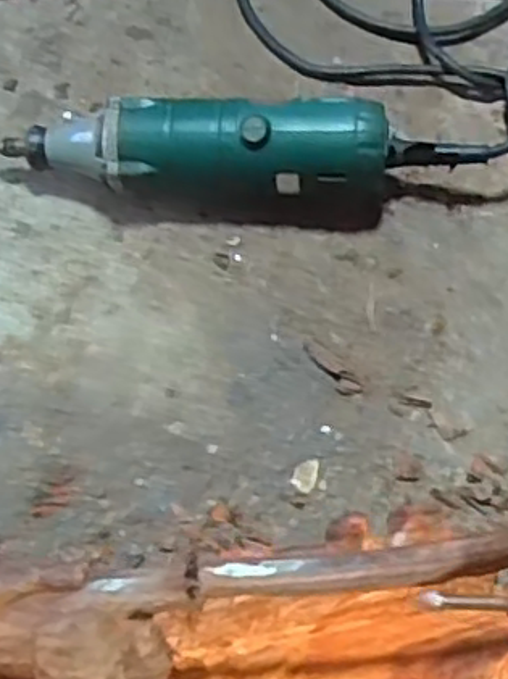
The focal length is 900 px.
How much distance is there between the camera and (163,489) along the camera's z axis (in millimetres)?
445

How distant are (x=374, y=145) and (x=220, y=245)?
0.338 ft

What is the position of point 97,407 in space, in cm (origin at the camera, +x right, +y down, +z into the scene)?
(-7.9, 3.4, 46.4)

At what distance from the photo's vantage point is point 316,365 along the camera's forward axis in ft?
1.53

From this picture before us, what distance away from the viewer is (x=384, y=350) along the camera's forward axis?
473 millimetres

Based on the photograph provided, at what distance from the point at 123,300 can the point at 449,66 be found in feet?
0.80

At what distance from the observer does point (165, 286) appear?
49.1cm

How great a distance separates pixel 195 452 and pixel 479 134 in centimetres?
26.0

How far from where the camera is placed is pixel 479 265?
1.635ft

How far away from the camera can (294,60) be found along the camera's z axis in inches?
21.76

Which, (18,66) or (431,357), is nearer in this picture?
(431,357)

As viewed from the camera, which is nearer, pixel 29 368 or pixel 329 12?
pixel 29 368

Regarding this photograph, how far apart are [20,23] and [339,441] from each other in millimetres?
337

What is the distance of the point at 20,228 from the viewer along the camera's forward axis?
50.9 cm

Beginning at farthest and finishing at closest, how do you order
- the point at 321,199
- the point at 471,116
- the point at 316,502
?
the point at 471,116
the point at 321,199
the point at 316,502

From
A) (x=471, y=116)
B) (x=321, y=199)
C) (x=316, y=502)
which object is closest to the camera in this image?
(x=316, y=502)

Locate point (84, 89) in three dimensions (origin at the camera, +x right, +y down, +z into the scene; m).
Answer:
(-0.103, -0.152, 0.549)

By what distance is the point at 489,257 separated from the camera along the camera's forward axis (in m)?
0.50

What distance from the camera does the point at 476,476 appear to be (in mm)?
446

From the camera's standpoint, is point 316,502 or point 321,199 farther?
point 321,199

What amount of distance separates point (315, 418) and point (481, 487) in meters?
0.09

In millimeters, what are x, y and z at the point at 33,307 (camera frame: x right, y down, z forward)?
(-118, -17, 488)

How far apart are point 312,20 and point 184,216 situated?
0.564ft
